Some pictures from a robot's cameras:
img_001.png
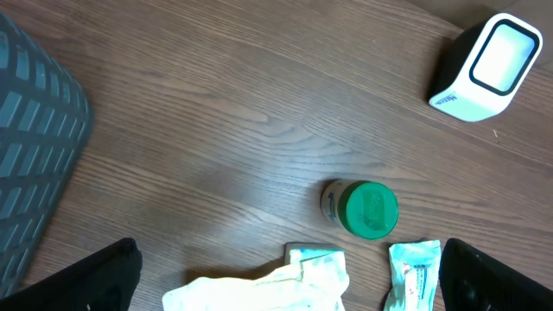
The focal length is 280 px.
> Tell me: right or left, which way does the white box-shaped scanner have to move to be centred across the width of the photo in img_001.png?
left
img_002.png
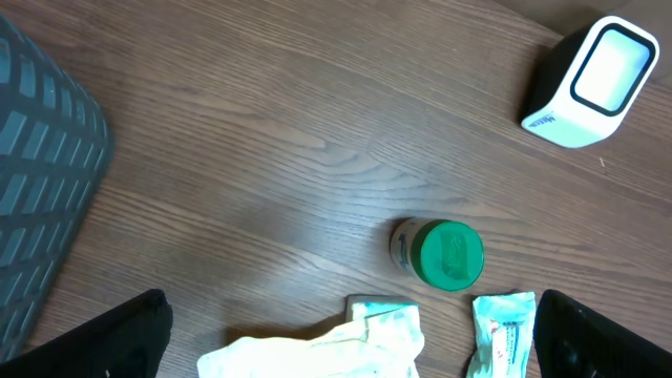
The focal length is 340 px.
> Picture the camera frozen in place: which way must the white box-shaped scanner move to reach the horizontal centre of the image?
left
